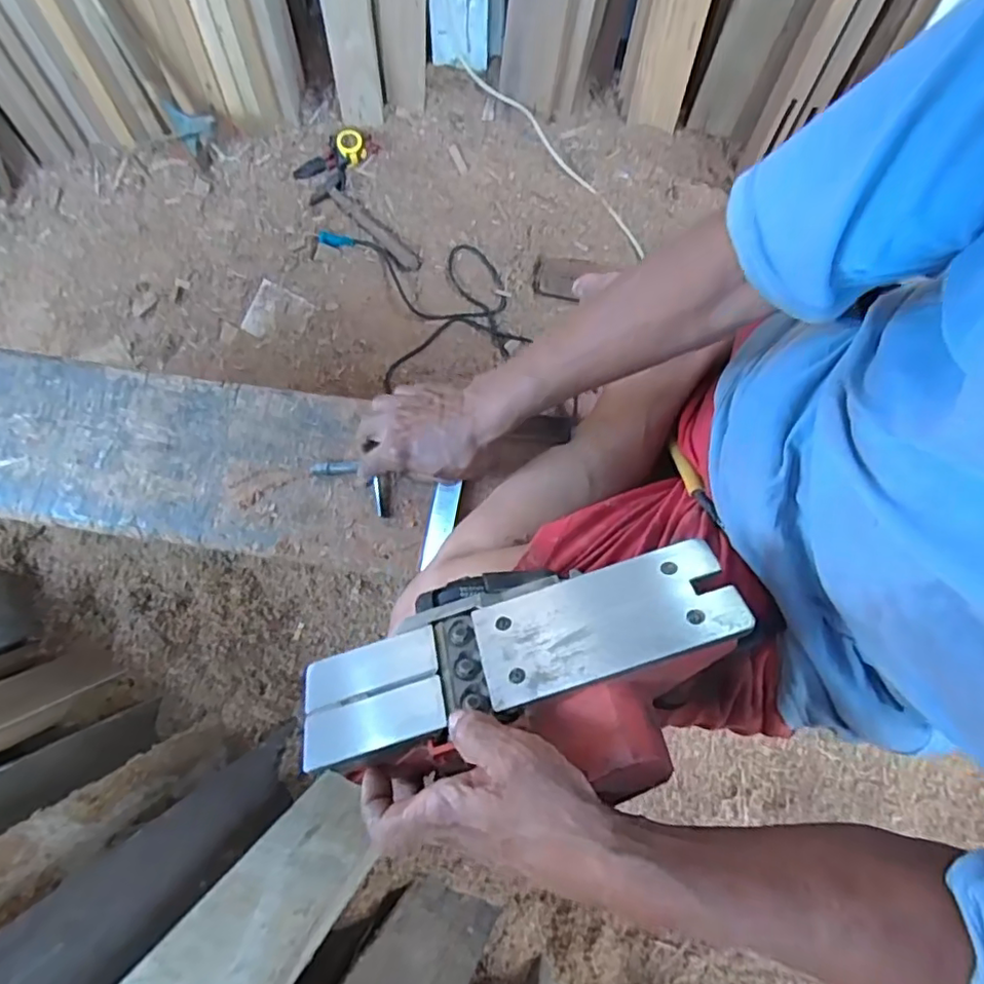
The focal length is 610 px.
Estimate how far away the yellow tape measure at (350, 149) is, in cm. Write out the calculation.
Edges: (350, 127), (350, 166)
True size: about 8.4 cm
Apparent size = 166 - 127 = 39 px
Depth = focal length * true size / apparent size = 610 * 8.4 / 39 = 131.4 cm
